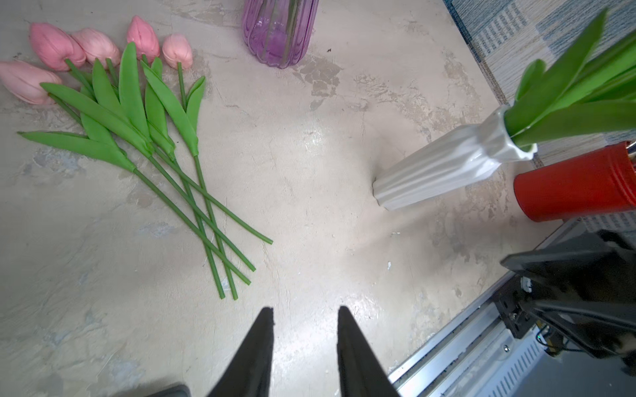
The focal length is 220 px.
Q1. Which way should the end effector shift to line up with the white vase, left or right? Format: JSON
A1. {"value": "right"}

Q2. Which way should the end effector shift to line up with the stem at column 171, row 204, left or right? Format: JSON
A2. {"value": "left"}

Q3. Which way should the end effector shift to line up with the bloom at column 54, row 46, left or right? Format: JSON
A3. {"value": "left"}

Q4. how much further forward from the fingertips to the bloom at column 54, row 46
Answer in cm. Roughly is fine. Format: JSON
A4. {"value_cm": 20}

Q5. How far up or down in the gripper frame must the TCP shift to be aligned with the bloom at column 54, row 46? Answer in cm. Roughly is fine. Format: JSON Use signs: + is up.
A5. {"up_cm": 11}

